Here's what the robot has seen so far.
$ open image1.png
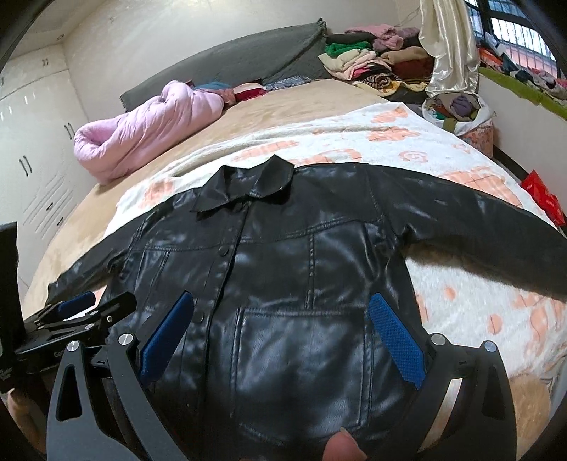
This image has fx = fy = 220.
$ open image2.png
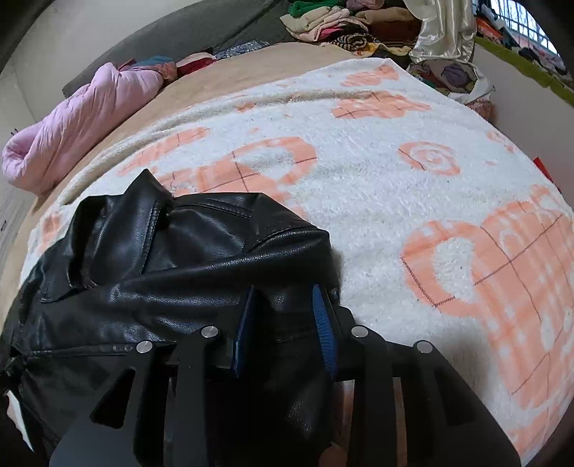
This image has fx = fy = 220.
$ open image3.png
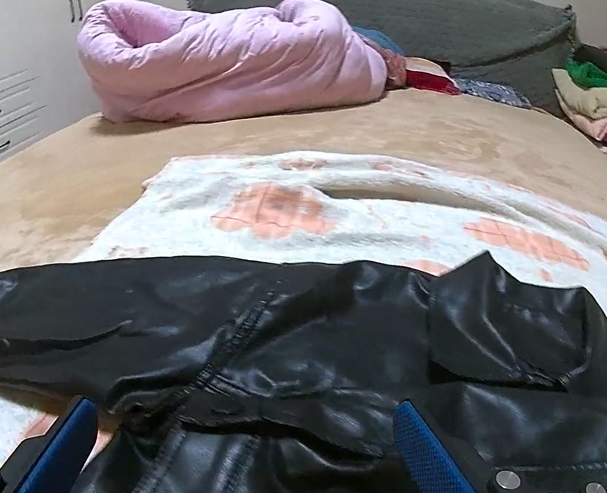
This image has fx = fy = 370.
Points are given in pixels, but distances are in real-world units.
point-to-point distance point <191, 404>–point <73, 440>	10.3 centimetres
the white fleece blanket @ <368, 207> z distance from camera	44.2 centimetres
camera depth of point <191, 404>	17.4 centimetres
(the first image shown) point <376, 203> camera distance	26.2 centimetres
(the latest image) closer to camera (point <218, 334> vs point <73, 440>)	Point <73, 440>
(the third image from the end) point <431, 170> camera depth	32.2 centimetres
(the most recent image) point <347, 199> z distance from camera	45.4 centimetres
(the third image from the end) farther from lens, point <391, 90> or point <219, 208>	Point <391, 90>
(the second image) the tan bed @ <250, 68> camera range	59.5 centimetres
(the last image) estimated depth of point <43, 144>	94.7 centimetres
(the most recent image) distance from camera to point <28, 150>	93.1 centimetres
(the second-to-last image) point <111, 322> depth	11.1 centimetres
